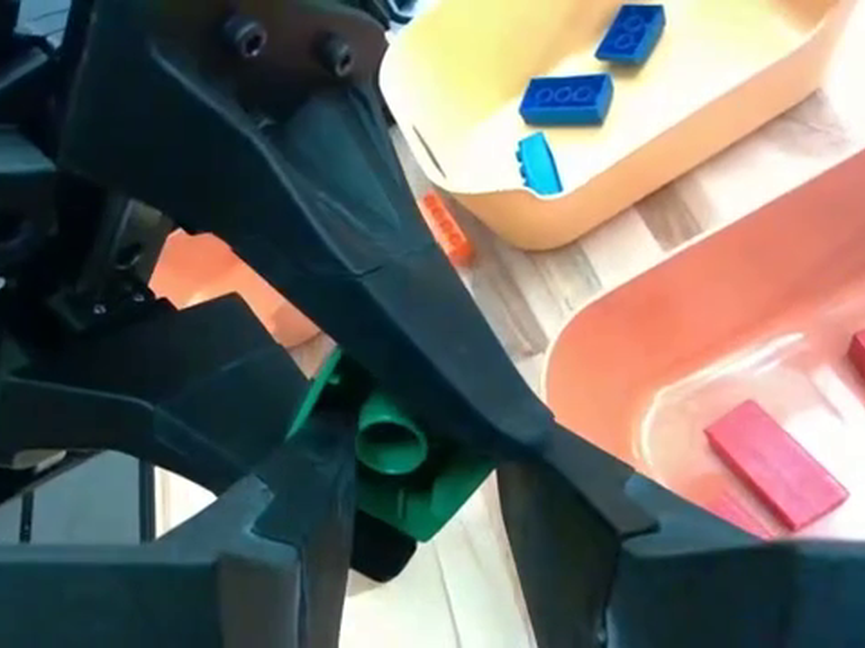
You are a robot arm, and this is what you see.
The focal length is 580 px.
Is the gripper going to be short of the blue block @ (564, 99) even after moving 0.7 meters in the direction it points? Nope.
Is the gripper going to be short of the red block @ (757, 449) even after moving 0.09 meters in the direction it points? Yep.
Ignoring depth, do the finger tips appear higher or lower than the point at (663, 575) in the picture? Higher.
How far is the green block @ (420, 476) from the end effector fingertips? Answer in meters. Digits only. 0.009
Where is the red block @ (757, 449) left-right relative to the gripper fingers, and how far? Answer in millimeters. 195 right
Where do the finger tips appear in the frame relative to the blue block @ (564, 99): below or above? Below.
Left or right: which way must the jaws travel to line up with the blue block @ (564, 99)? right
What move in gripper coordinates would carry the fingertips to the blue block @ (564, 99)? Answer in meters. 0.146 right / 0.065 up / 0.384 forward
